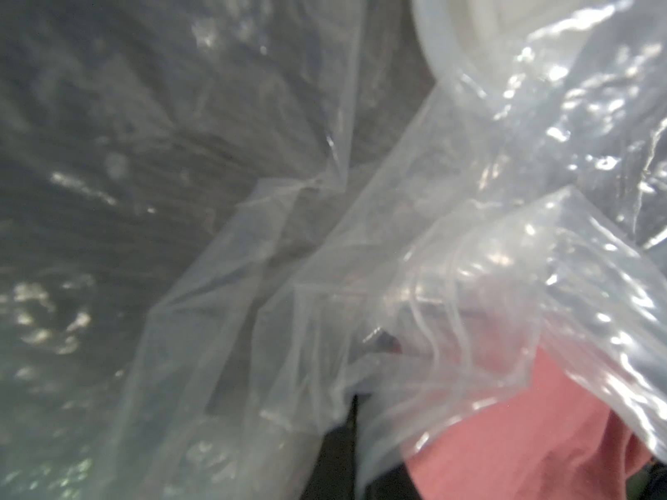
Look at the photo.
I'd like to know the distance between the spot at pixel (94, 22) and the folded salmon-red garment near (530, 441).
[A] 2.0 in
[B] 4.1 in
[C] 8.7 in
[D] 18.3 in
C
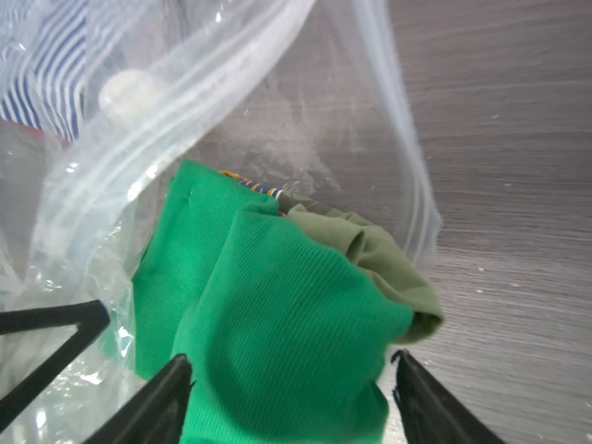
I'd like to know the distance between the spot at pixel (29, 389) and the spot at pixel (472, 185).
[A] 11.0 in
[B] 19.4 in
A
